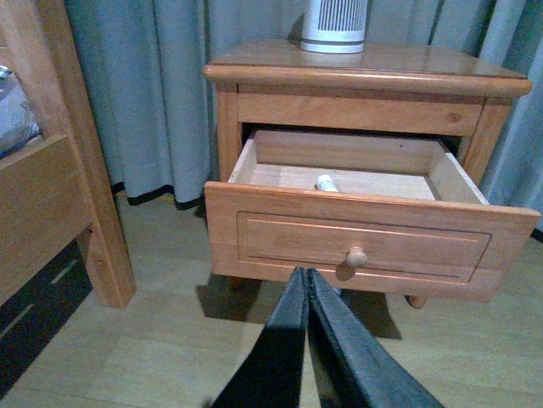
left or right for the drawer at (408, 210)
right

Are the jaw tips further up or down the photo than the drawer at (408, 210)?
down

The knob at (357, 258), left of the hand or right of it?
right

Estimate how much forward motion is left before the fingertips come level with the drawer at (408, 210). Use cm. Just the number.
24.7

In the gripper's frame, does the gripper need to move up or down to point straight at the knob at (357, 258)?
down

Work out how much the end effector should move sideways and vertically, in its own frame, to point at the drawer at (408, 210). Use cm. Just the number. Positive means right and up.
(14.4, -12.0)

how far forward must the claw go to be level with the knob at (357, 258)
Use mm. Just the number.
238

